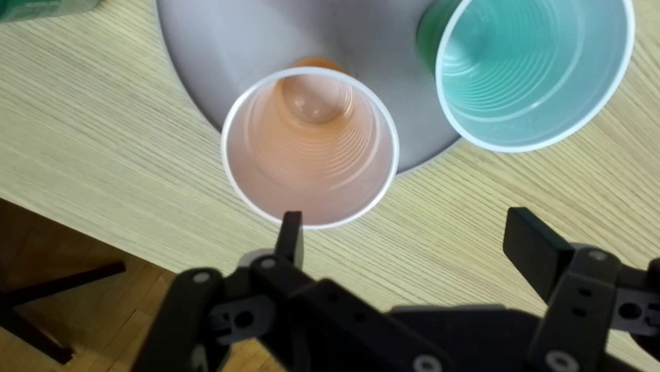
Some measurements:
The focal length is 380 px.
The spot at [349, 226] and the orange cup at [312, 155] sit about 12.0 centimeters from each other.
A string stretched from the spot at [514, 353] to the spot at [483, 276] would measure 34.1 centimeters.
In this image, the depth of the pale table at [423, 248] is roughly 38.0 centimeters.
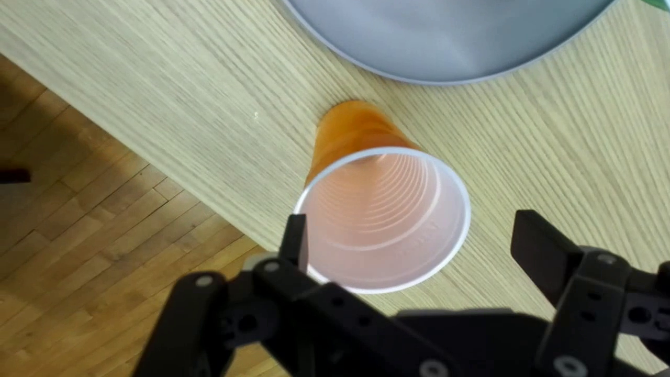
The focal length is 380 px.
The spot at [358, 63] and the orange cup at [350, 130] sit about 6.3 centimeters from each other.
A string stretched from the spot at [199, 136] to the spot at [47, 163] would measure 113.3 centimeters.
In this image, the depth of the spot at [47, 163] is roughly 113.8 centimeters.
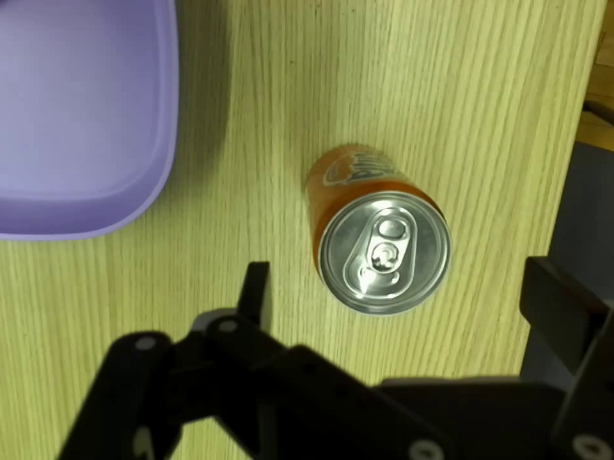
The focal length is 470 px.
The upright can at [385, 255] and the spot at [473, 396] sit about 9.2 centimeters from each other.
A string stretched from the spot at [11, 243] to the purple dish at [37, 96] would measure 9.2 centimeters.
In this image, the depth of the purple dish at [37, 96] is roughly 25.6 centimeters.
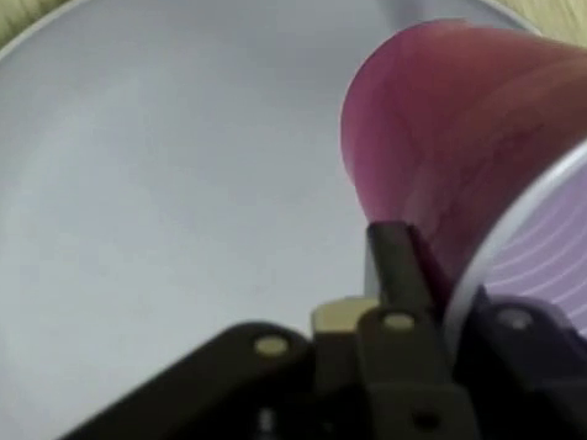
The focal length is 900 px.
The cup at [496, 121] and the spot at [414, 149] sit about 2.6 centimeters from each other.
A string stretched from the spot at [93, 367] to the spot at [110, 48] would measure 12.7 centimeters.
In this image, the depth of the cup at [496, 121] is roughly 15.7 centimeters.
